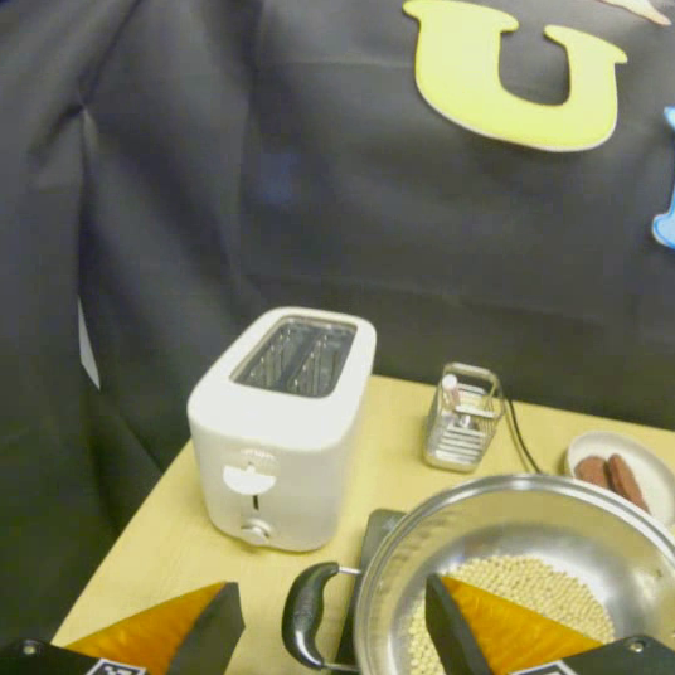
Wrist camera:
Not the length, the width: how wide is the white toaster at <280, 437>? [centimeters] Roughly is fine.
Close to 13 cm.
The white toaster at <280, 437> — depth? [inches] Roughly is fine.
The white toaster at <280, 437> sits about 11 in away.
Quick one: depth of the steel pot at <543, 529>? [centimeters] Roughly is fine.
Estimated at 30 cm.
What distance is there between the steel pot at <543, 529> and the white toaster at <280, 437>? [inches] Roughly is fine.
It comes to 9 in.
